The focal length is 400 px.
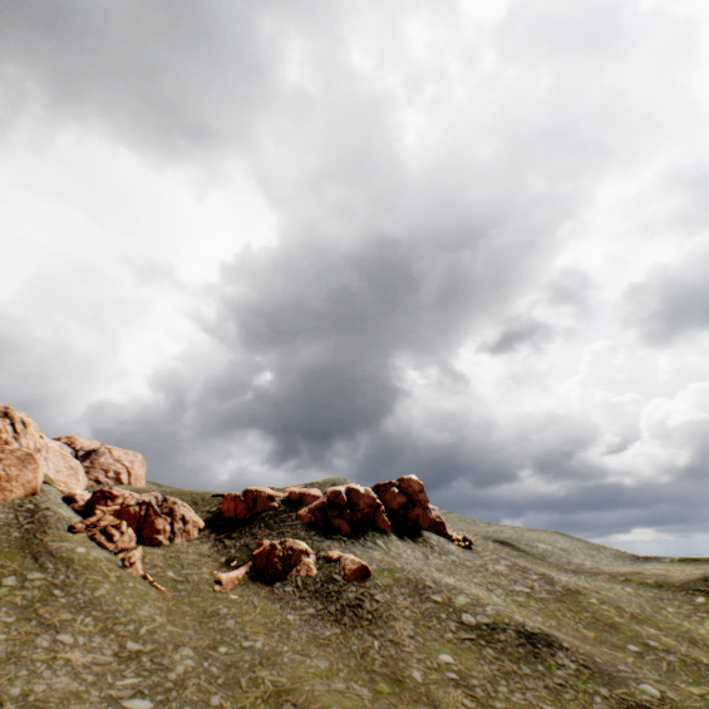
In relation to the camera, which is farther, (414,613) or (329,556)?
(329,556)

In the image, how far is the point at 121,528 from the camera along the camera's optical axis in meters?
37.3

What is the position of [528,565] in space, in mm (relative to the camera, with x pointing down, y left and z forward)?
(28014, -22870, 52608)

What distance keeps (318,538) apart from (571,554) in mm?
52198

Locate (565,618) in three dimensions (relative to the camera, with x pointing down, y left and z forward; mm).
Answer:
(25727, -20361, 38695)

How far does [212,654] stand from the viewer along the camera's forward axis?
26.7 meters

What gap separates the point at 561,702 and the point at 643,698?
20.3 feet

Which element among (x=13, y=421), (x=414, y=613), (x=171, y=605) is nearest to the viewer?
(x=171, y=605)

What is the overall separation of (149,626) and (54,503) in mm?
21402

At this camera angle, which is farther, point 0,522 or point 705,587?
point 705,587

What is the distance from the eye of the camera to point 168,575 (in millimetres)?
36299

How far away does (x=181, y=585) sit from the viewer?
35263 millimetres

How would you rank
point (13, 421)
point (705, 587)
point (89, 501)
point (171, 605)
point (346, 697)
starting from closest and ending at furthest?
1. point (346, 697)
2. point (171, 605)
3. point (89, 501)
4. point (705, 587)
5. point (13, 421)

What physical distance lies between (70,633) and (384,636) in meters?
21.7

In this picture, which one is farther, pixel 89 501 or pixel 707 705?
pixel 89 501

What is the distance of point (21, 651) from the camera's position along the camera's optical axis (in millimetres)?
21891

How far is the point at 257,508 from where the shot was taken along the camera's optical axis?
5169 centimetres

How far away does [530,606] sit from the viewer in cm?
3999

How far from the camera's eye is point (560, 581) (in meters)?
46.8

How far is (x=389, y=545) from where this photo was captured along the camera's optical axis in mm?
46397

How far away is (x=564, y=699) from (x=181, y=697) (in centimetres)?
2507

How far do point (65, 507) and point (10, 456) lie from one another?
7.61 metres

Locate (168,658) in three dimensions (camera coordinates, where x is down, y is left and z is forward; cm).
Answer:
(1987, 1208, 2537)
